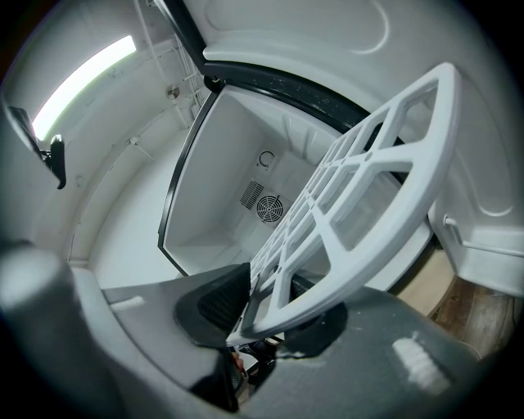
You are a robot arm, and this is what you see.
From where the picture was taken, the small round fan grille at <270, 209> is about 36.1 cm away.
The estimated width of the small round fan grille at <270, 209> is 7.9 cm.
